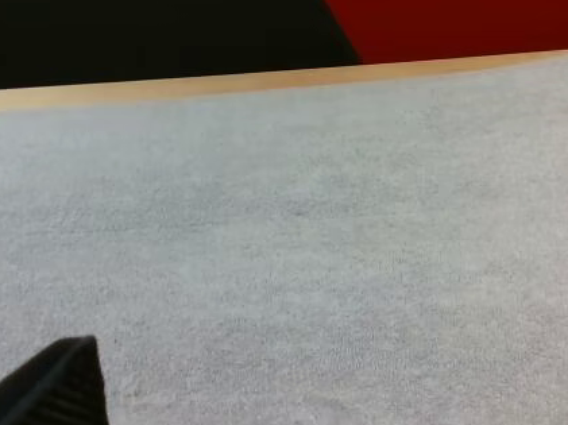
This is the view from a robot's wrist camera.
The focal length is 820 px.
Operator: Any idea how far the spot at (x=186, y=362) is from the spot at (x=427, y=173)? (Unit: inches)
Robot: 9.5
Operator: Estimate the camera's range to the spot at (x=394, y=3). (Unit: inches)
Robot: 42.6
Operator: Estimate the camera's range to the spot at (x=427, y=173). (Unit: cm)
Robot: 63.8
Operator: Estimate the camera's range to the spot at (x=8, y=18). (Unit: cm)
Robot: 113.8
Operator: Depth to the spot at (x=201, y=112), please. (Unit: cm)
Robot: 77.6
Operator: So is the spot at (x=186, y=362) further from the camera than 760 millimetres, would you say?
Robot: No.
